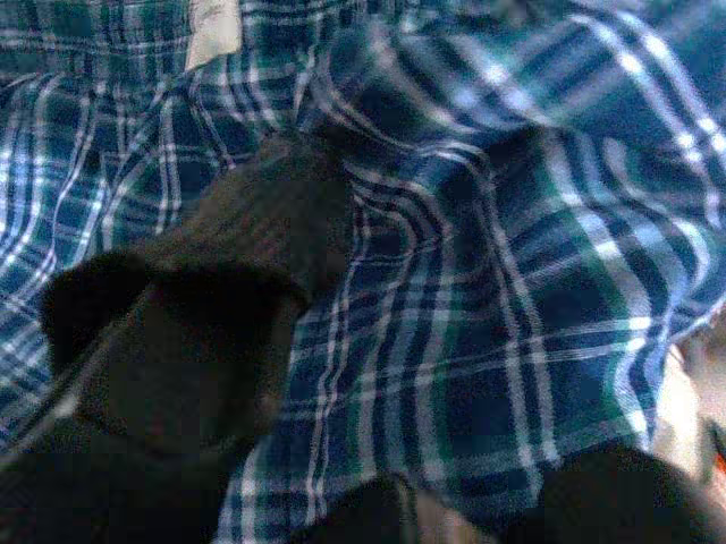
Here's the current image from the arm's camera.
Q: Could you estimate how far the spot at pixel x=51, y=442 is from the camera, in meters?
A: 0.041 meters
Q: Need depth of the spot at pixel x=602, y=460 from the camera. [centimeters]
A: 6.4 centimeters
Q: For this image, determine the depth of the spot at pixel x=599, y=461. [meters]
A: 0.065 meters
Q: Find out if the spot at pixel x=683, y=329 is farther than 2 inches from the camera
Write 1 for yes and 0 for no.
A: 1
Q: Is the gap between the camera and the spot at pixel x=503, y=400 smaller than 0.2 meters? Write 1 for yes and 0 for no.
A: 1
